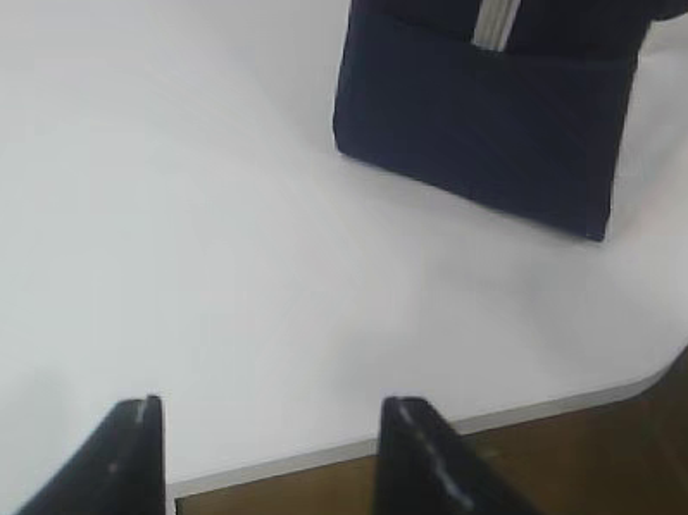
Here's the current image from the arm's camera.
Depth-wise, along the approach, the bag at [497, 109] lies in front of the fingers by 27.0cm.
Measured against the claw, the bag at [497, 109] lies right.
